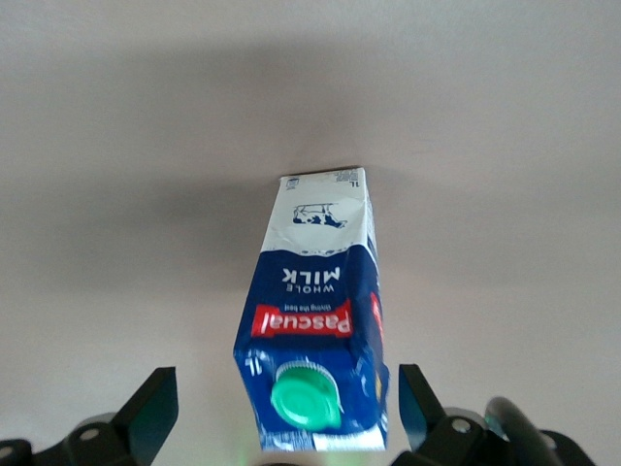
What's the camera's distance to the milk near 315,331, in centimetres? Approximately 17.3cm.
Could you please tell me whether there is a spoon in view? No, there's no spoon in view.
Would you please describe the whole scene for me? A blue and white carton of Pascual whole milk with a green cap is on a plain, pale surface, appearing upside down from this viewpoint. Two dark gripper fingers reach in from the bottom left and bottom right, on either side of the carton. Soft shadows fall across the surface around it.
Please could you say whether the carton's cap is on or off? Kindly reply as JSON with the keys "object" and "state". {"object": "carton cap", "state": "on"}
